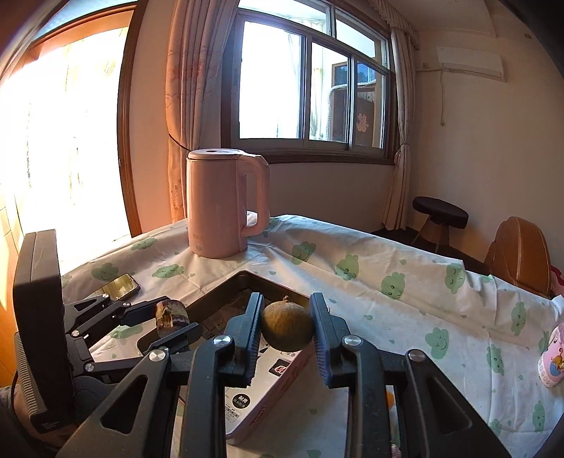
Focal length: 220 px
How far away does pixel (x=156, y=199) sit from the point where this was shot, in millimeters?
938
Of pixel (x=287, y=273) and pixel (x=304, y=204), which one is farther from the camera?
pixel (x=304, y=204)
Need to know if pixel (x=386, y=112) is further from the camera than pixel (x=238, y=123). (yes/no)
Yes.
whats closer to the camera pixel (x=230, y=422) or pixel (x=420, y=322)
pixel (x=230, y=422)
